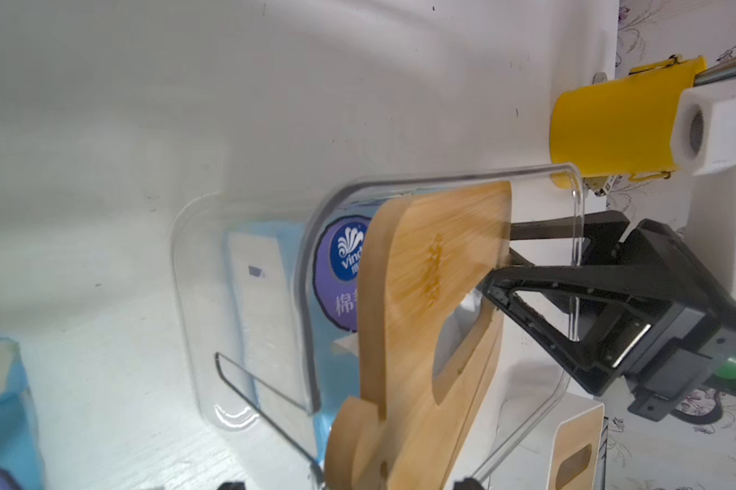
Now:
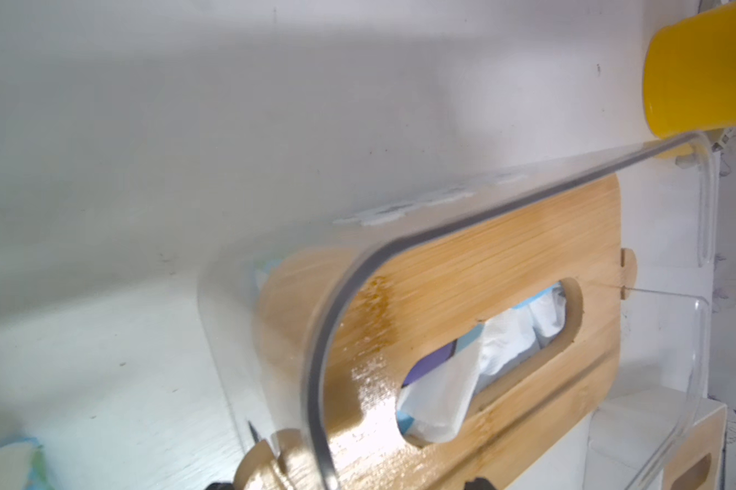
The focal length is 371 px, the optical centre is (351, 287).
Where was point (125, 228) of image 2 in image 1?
[116, 161]
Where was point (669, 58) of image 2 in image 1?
[569, 115]
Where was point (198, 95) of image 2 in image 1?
[193, 61]
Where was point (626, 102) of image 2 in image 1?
[536, 144]
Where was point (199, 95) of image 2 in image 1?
[194, 61]
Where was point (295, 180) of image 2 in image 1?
[268, 151]
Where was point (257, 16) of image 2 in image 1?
[249, 7]
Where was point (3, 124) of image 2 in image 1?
[18, 47]
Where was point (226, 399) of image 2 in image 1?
[190, 335]
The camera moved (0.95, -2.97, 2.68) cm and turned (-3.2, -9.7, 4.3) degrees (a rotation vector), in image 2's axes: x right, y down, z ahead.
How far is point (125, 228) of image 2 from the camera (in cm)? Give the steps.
In image 1: (116, 161)
Lens distortion: small, but non-square pixels can throw off triangulation
Depth by eye ≈ 13.4 cm
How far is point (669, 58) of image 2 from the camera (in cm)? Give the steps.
In image 1: (569, 115)
Lens distortion: small, but non-square pixels can throw off triangulation
Depth by eye ≈ 31.7 cm
